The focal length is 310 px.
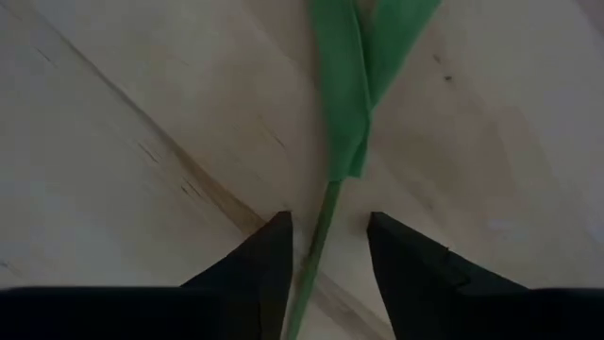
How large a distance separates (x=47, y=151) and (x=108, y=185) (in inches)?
0.85

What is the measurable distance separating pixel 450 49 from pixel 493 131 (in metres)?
0.032

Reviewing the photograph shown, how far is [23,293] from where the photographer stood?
34 millimetres

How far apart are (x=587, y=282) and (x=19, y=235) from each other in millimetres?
214

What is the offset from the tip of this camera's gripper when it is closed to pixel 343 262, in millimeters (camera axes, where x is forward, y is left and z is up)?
(5, -4, -15)

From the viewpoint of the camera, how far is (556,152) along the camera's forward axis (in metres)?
0.107

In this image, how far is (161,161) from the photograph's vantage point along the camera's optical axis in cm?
10.3

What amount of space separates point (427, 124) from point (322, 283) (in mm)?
69

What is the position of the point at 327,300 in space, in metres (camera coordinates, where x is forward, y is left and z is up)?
(0.117, -0.009, -0.050)

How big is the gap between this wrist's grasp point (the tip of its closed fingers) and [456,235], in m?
0.046

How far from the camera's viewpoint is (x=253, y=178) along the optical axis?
105mm

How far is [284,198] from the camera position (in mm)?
107

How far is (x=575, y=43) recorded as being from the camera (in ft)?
0.323

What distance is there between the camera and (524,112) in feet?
0.338

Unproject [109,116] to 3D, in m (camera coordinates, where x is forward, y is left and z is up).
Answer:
(0.099, 0.063, 0.018)

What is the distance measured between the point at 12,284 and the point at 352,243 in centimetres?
12.6

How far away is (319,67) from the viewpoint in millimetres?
97

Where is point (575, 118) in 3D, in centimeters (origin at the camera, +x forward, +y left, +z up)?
(10.4, -9.3, 1.8)

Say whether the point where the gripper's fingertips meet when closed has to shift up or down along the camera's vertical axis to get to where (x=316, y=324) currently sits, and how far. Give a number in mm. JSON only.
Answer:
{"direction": "down", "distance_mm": 42}

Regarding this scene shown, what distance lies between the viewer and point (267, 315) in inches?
2.55

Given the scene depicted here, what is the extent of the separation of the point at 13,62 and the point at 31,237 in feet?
0.194

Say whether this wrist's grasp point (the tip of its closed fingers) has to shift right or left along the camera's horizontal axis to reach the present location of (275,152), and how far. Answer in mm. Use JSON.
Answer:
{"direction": "left", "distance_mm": 21}
